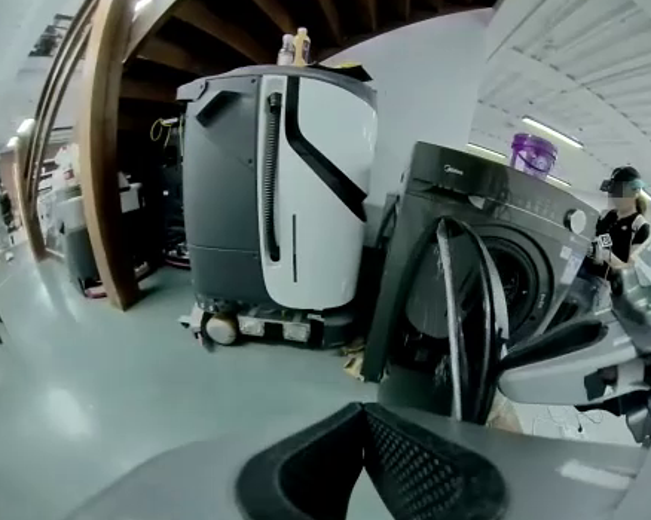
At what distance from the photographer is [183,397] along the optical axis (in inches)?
28.30

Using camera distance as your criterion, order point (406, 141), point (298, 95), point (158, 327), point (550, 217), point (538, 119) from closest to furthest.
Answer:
point (550, 217), point (298, 95), point (158, 327), point (406, 141), point (538, 119)

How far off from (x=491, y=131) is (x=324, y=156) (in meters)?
4.928

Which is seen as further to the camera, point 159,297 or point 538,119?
point 538,119

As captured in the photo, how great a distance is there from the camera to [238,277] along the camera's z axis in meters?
0.802

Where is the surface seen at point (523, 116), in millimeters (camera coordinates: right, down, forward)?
(2994, -2470, 2523)

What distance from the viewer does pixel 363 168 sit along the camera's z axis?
0.731 m

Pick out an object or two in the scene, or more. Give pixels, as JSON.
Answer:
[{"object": "door", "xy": [460, 320]}]

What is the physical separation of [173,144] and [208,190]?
1.051m

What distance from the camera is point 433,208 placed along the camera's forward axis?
0.521 meters

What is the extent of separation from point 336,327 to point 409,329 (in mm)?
311

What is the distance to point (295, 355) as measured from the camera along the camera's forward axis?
91.8 centimetres

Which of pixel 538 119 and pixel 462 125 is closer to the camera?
pixel 462 125

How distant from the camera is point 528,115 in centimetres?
249.7

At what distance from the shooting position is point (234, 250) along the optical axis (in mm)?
770

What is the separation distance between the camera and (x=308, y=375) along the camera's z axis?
0.836 meters

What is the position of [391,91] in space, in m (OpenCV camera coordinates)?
(0.471, -1.364, 1.568)

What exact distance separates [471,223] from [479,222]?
0.020 m
